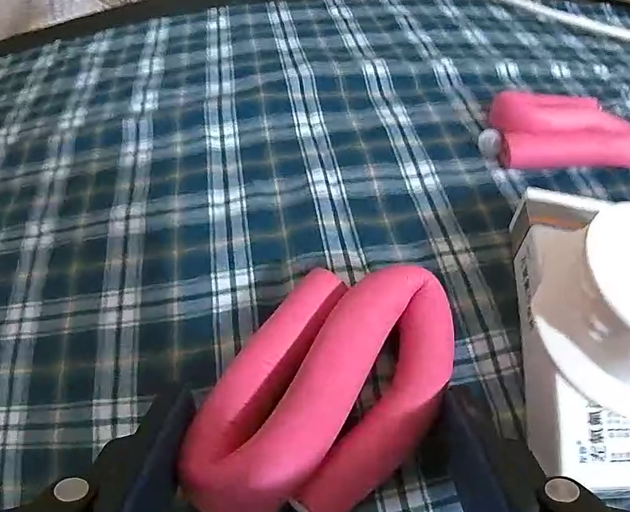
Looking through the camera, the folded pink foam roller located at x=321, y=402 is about 0.10 metres away.
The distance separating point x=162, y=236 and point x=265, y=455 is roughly 0.10 metres.
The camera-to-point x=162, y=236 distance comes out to 0.17 metres.
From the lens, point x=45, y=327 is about 0.15 metres away.
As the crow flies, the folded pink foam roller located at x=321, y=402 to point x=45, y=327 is 0.10 metres.
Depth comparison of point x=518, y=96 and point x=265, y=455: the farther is point x=518, y=96.
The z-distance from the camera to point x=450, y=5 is 0.30 metres.
